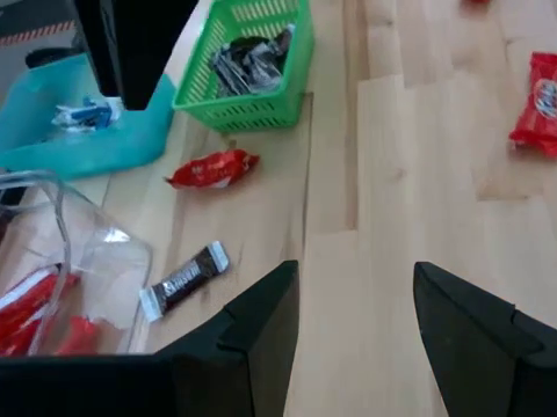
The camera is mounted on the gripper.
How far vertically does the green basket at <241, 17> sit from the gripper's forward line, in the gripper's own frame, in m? up 0.115
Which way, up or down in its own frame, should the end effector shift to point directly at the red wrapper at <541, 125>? up
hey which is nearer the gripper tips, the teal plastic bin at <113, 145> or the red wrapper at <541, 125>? red wrapper
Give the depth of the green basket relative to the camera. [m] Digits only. 0.406
